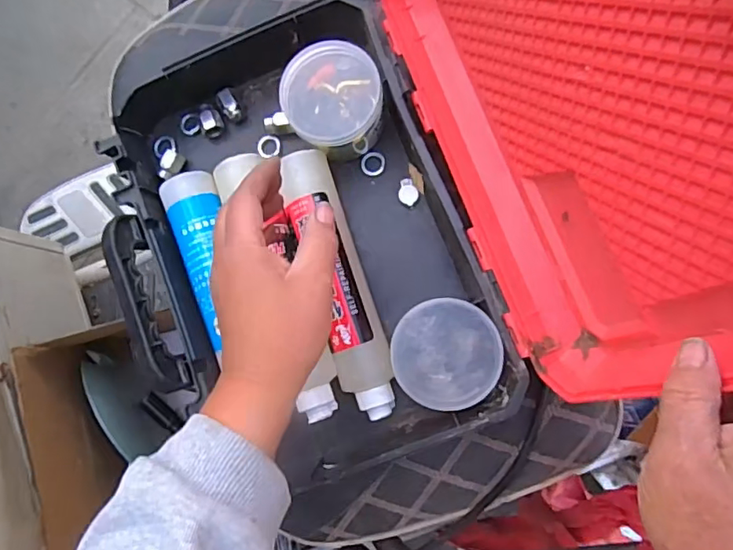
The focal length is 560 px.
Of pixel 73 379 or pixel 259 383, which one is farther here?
pixel 73 379

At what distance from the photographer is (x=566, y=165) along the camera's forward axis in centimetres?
35.7

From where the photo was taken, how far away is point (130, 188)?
0.450 m

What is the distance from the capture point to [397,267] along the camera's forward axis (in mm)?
484

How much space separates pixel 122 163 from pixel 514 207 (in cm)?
31.9

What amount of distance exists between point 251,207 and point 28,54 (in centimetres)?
113.4

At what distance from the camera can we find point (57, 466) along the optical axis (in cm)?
59.9

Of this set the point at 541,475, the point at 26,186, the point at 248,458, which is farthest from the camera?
the point at 26,186

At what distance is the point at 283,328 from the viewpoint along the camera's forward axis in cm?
30.2

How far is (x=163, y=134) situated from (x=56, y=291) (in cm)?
34.8

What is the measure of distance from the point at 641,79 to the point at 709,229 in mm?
82

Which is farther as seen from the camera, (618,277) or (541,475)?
(541,475)

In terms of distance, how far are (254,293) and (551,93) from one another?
0.722 feet

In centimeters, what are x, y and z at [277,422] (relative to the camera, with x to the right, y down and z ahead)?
(-4.8, 8.0, 29.9)

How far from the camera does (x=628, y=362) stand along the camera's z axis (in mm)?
370

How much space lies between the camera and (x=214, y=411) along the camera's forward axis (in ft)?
0.984

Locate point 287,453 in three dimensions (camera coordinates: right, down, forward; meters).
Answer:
(-0.067, 0.149, 0.462)

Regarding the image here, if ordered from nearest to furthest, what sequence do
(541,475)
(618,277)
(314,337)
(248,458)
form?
(248,458) → (314,337) → (618,277) → (541,475)

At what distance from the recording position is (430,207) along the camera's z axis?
0.490 m

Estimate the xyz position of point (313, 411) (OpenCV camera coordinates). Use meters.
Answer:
(-0.042, 0.107, 0.433)

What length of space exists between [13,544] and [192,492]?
0.386 m

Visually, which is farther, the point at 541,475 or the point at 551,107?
the point at 541,475

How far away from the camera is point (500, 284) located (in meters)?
0.414
